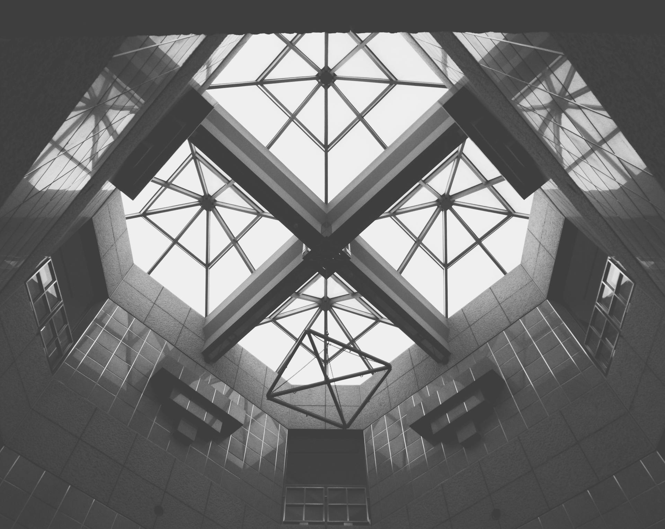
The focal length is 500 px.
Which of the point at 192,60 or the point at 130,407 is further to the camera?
the point at 130,407

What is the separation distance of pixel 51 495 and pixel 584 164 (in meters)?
16.9

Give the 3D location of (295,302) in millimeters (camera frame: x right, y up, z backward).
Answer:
(-1928, -1983, -26547)

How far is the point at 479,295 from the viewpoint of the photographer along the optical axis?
83.6ft

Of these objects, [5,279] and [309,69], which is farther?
[309,69]

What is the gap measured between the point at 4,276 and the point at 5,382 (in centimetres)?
482

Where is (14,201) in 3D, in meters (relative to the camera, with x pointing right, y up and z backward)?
(-5.10, 1.01, -8.05)

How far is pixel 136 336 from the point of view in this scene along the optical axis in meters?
21.8

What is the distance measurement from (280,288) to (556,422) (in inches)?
492

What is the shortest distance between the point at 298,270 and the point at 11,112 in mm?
17580

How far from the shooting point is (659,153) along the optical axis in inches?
236

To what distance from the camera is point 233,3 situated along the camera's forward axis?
3883 millimetres

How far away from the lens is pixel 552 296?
21.4 metres

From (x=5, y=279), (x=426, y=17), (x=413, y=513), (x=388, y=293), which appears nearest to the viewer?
(x=426, y=17)

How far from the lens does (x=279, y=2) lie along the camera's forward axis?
12.1 feet

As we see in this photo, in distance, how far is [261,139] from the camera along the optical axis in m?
22.2

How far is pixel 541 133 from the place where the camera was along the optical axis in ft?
39.5

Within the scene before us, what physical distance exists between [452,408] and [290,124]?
14158mm

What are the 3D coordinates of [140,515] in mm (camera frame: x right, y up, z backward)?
(-6411, -8365, -16797)

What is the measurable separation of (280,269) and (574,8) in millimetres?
21005

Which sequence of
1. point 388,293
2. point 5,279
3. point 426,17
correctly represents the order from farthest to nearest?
point 388,293
point 5,279
point 426,17

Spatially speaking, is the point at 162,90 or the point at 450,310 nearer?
the point at 162,90

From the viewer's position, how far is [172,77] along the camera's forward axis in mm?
12969
